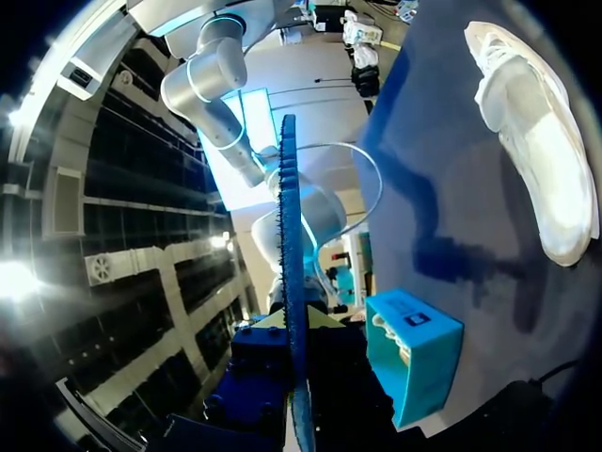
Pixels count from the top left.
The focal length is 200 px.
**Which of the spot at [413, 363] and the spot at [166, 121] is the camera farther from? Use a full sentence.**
As for the spot at [413, 363] and the spot at [166, 121], the farther away is the spot at [166, 121].

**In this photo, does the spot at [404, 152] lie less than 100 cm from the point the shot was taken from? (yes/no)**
Yes

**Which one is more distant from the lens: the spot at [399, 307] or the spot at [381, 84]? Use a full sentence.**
Between the spot at [399, 307] and the spot at [381, 84], the more distant from the lens is the spot at [381, 84].

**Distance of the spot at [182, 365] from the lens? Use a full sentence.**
The z-distance from the camera to the spot at [182, 365] is 313 cm.

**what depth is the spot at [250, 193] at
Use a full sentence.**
Along the camera's viewing axis, the spot at [250, 193] is 180 cm out.

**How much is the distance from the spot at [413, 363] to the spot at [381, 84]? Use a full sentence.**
As the crow flies, the spot at [413, 363] to the spot at [381, 84] is 243 cm.

